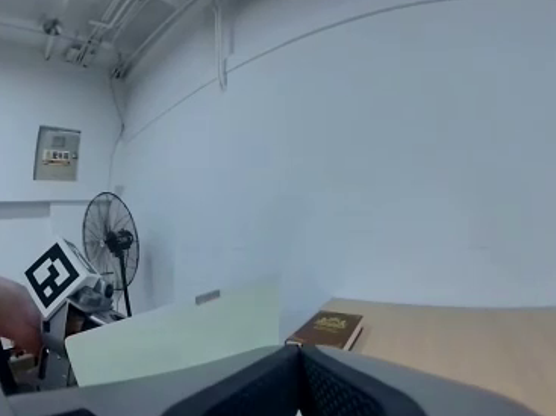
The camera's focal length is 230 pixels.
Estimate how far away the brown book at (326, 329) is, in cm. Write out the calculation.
Physical span ≈ 17.1 cm
Edges: (300, 327), (359, 332)
Span in the image = √((359 − 300)² + (332 − 327)²) = 59 px
Depth = focal length × physical span / span in the image = 230 × 17.1 / 59 = 66.7 cm
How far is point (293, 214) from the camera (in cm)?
111.4
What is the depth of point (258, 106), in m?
1.175
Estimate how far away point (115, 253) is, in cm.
150.2
